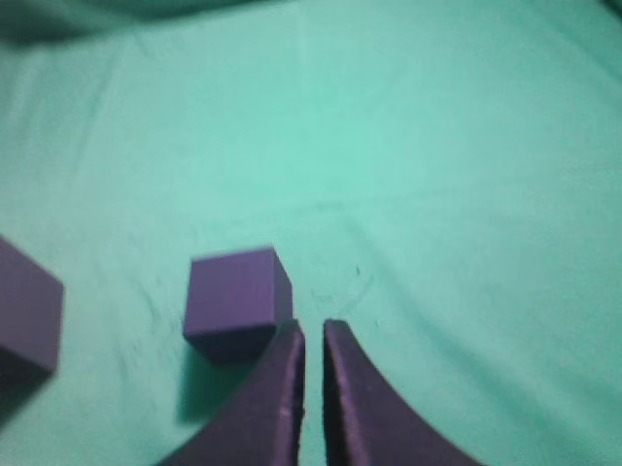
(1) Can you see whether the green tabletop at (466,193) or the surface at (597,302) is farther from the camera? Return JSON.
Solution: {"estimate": "green tabletop at (466,193)"}
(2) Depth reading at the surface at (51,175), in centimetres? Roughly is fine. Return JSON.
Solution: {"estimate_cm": 55}
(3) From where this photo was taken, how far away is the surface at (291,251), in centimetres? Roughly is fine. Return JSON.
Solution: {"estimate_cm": 38}
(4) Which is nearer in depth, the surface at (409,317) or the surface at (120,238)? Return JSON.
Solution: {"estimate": "surface at (409,317)"}
